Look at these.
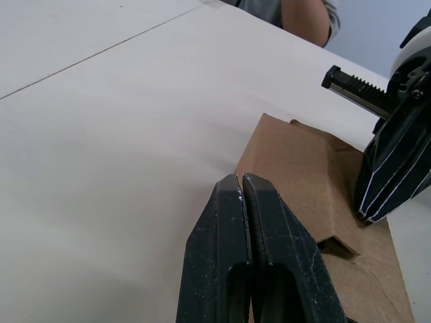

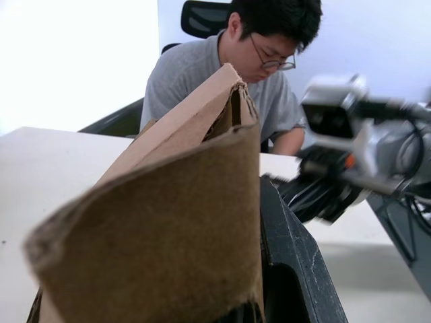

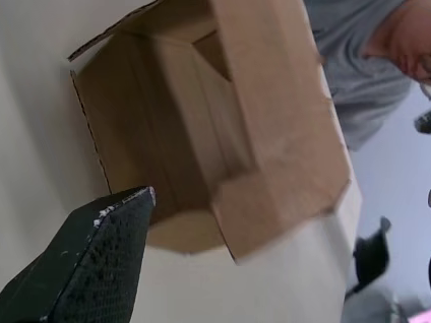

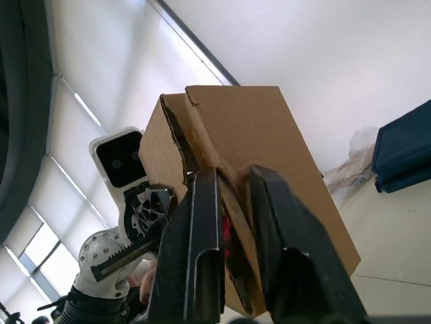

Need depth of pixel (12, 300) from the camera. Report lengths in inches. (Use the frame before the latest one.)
2.4

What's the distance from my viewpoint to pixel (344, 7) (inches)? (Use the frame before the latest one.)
34.2

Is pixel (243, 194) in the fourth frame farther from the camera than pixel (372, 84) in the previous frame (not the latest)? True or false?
false

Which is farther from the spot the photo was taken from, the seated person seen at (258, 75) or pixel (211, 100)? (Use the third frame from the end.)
seated person seen at (258, 75)

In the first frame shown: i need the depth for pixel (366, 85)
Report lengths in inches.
6.1

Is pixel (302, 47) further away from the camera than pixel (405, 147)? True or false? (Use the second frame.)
true

